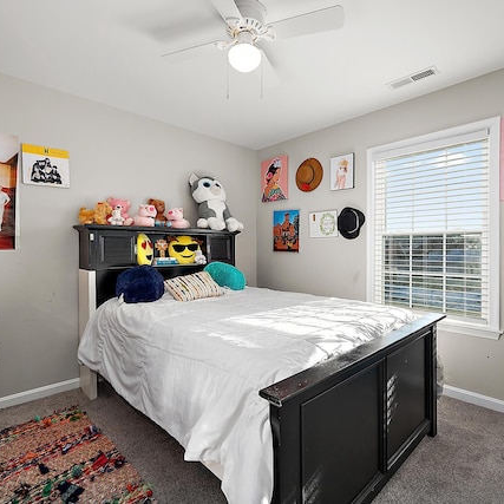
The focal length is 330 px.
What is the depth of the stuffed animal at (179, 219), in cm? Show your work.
Endpoints: (167, 221), (188, 221)
True size ≈ 21.1 cm
Apparent size = 188 - 167 = 21 px
Distance = focal length × true size / apparent size = 330 × 21.1 / 21 = 331.6 cm
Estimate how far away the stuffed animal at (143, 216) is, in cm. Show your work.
Endpoints: (132, 217), (155, 217)
True size ≈ 20.8 cm
Apparent size = 155 - 132 = 23 px
Distance = focal length × true size / apparent size = 330 × 20.8 / 23 = 298.4 cm
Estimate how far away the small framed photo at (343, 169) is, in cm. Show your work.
Endpoints: (342, 155), (342, 190)
True size ≈ 35.2 cm
Apparent size = 190 - 155 = 35 px
Distance = focal length × true size / apparent size = 330 × 35.2 / 35 = 331.9 cm
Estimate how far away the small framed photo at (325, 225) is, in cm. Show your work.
Endpoints: (308, 224), (337, 224)
True size ≈ 30.3 cm
Apparent size = 337 - 308 = 29 px
Distance = focal length × true size / apparent size = 330 × 30.3 / 29 = 344.8 cm
